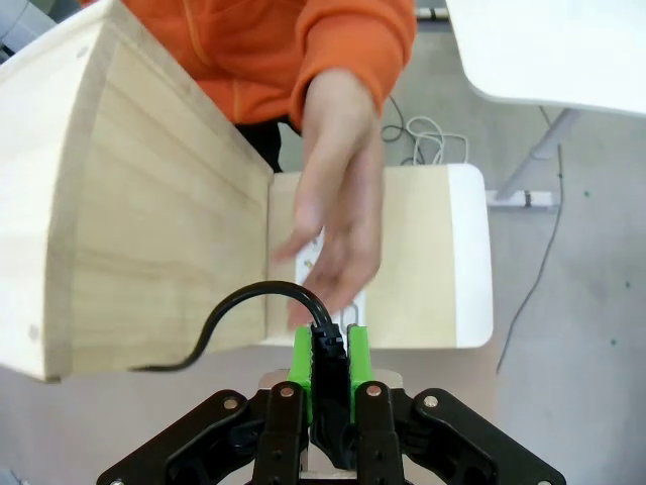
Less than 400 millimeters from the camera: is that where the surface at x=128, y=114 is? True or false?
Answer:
True.
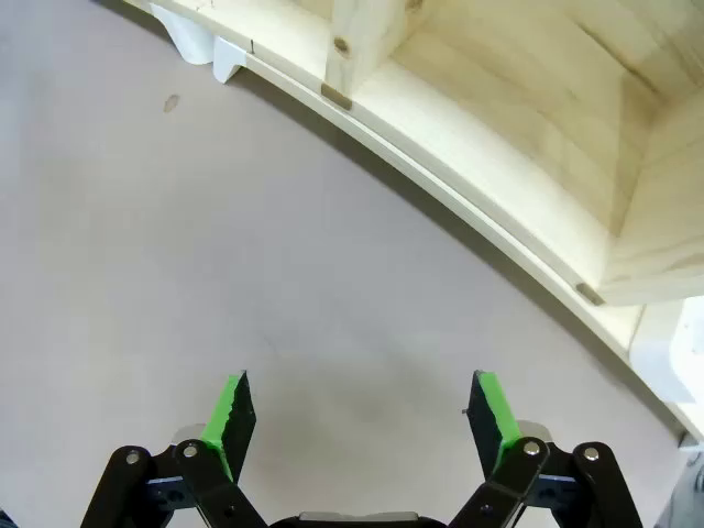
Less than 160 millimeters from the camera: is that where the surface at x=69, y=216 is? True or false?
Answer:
False.
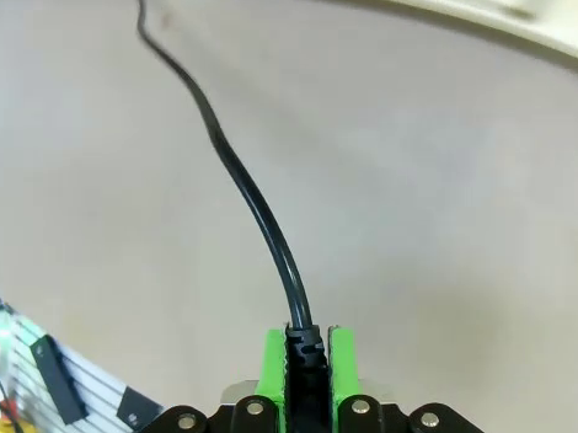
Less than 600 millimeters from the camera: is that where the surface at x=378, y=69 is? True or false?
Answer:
True.
